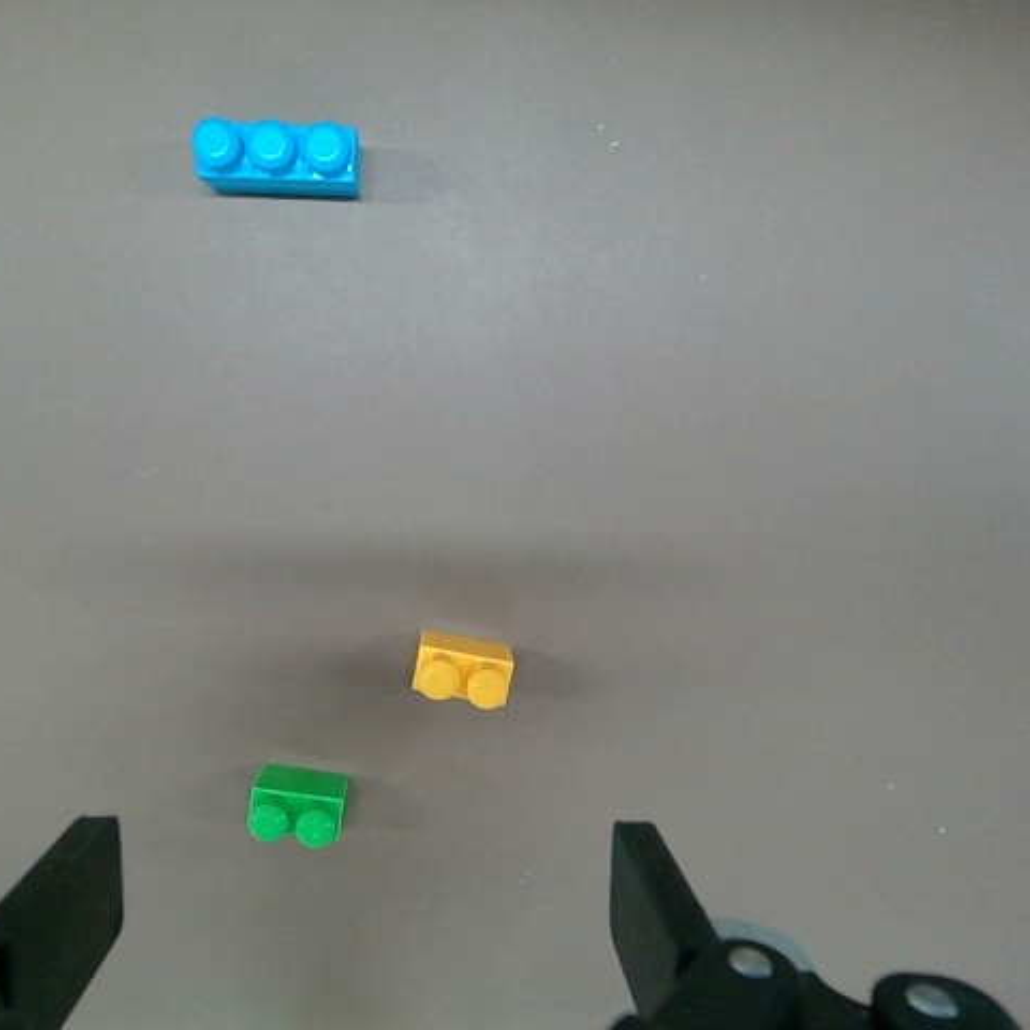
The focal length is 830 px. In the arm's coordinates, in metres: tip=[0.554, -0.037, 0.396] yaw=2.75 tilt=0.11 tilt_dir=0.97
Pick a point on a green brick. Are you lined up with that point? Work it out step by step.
Green brick: pixel (299, 803)
Spot straight below the gripper: (421, 500)
Error right in the image ≈ -0.084 m
Error up in the image ≈ -0.196 m
Image right, in the arm's axes = (cos(yaw), sin(yaw)) = (cos(2.75), sin(2.75)) = (-0.924, 0.382)
Image up, in the arm's axes = (-sin(yaw), cos(yaw)) = (-0.382, -0.924)
Move = error right × image right + error up × image up = -0.084 × (-0.924, 0.382) + (-0.196) × (-0.382, -0.924) = (0.152, 0.149) m
New position = tip + move = (0.554, -0.037) + (0.152, 0.149) = (0.706, 0.112) m
Distance to move = √(0.152² + 0.149²) = 0.213 m
Lined up (within 0.02 m)? 0.213 ≥ 0.02, so no
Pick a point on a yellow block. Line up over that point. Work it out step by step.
Yellow block: pixel (455, 666)
Spot straight below the gripper: (421, 500)
Error right in the image ≈ 0.022 m
Error up in the image ≈ -0.102 m
Image right, in the arm's axes = (cos(yaw), sin(yaw)) = (cos(2.75), sin(2.75)) = (-0.924, 0.382)
Image up, in the arm's axes = (-sin(yaw), cos(yaw)) = (-0.382, -0.924)
Move = error right × image right + error up × image up = 0.022 × (-0.924, 0.382) + (-0.102) × (-0.382, -0.924) = (0.019, 0.103) m
New position = tip + move = (0.554, -0.037) + (0.019, 0.103) = (0.573, 0.066) m
Distance to move = √(0.019² + 0.103²) = 0.105 m
Lined up to begin with (within 0.02 m)? 0.105 ≥ 0.02, so no
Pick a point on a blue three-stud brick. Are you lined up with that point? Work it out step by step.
Blue three-stud brick: pixel (271, 159)
Spot straight below the gripper: (421, 500)
Error right in the image ≈ -0.081 m
Error up in the image ≈ 0.209 m
Image right, in the arm's axes = (cos(yaw), sin(yaw)) = (cos(2.75), sin(2.75)) = (-0.924, 0.382)
Image up, in the arm's axes = (-sin(yaw), cos(yaw)) = (-0.382, -0.924)
Move = error right × image right + error up × image up = -0.081 × (-0.924, 0.382) + 0.209 × (-0.382, -0.924) = (-0.005, -0.224) m
New position = tip + move = (0.554, -0.037) + (-0.005, -0.224) = (0.549, -0.261) m
Distance to move = √((-0.005)² + (-0.224)²) = 0.224 m
Lined up (within 0.02 m)? 0.224 ≥ 0.02, so no
